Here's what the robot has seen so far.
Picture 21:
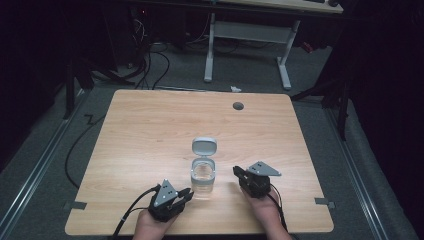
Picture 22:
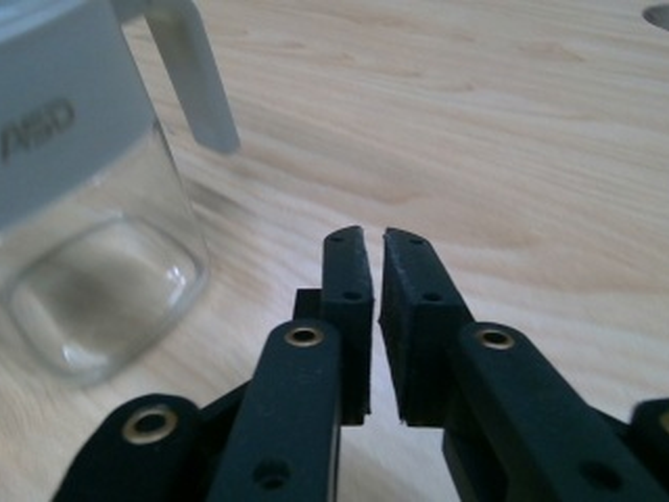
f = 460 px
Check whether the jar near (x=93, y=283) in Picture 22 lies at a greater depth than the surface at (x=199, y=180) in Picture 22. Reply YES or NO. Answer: NO.
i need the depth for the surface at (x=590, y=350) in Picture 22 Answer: Approximately 6.0 in.
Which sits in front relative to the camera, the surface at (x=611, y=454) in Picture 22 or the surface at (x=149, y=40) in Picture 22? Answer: The surface at (x=611, y=454) in Picture 22.
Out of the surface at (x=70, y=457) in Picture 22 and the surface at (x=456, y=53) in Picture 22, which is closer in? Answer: The surface at (x=70, y=457) in Picture 22.
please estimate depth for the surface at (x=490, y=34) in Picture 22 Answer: Approximately 12.0 in.
